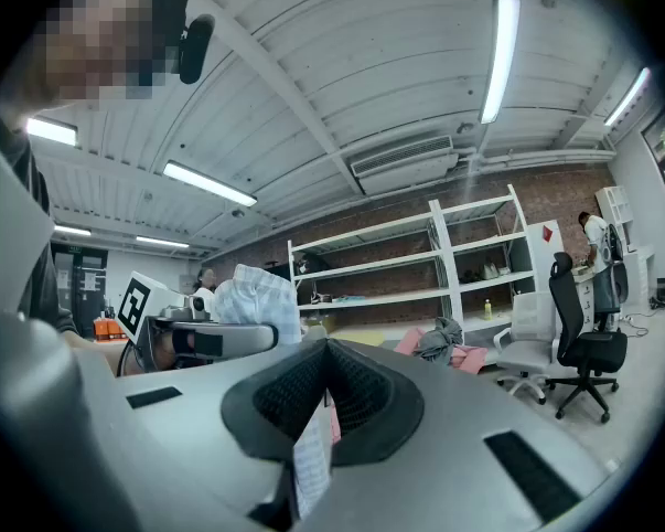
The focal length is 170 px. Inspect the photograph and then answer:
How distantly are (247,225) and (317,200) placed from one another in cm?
192.8

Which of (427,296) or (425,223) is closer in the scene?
(427,296)

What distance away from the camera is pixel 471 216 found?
1.876 meters

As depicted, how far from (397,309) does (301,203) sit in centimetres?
258.2

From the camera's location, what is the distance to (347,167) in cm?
204.8

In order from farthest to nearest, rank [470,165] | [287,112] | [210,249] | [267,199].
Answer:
1. [210,249]
2. [267,199]
3. [470,165]
4. [287,112]

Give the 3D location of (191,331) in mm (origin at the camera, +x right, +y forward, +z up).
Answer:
(-132, 123, -63)

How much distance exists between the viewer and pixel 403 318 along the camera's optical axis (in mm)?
2324

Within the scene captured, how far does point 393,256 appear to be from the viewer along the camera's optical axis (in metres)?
2.456

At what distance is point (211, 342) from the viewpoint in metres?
0.126

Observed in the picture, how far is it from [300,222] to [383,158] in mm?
1908

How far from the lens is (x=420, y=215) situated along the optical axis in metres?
1.711

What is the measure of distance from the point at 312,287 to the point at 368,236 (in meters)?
1.348

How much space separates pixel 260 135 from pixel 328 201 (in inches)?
72.99

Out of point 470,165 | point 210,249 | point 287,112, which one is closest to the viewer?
point 287,112

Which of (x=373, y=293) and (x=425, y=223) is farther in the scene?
(x=373, y=293)

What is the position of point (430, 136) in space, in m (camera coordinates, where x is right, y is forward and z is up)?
(1.294, 1.653, 1.679)

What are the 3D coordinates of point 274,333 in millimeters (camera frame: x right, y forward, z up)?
(-56, 150, -66)

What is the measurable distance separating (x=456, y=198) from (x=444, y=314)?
171.6 centimetres

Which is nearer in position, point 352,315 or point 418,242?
point 418,242

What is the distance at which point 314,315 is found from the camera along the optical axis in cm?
234.0

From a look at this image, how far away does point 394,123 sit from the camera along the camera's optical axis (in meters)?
1.480

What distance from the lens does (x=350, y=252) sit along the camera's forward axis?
2.750 meters
